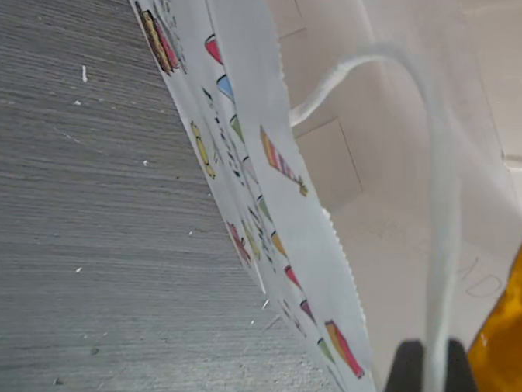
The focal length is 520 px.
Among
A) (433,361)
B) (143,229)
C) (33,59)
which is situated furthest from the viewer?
(143,229)

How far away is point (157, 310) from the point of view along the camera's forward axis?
0.43m

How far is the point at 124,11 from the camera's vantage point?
0.38 meters

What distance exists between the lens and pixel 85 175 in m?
0.40

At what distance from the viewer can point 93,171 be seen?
0.40m

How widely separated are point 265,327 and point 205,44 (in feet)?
0.97

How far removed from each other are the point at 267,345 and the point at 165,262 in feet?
0.34

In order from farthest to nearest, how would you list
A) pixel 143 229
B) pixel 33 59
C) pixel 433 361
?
1. pixel 143 229
2. pixel 33 59
3. pixel 433 361

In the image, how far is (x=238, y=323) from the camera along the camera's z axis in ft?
1.48

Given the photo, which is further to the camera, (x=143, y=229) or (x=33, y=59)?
(x=143, y=229)

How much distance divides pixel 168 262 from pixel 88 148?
0.09m

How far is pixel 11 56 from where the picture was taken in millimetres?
372

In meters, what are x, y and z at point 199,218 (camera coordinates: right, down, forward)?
(-0.040, 0.012, 0.425)

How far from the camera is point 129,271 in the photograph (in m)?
0.42

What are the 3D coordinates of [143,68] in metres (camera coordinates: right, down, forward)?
(-0.078, -0.086, 0.395)

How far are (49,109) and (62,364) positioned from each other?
156 millimetres

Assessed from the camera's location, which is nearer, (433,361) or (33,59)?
(433,361)

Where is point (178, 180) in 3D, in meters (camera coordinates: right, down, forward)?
(-0.054, -0.014, 0.416)

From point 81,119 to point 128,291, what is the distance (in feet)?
0.38

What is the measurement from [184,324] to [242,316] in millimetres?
42

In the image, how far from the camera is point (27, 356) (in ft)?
1.35

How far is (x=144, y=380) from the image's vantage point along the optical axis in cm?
43.5
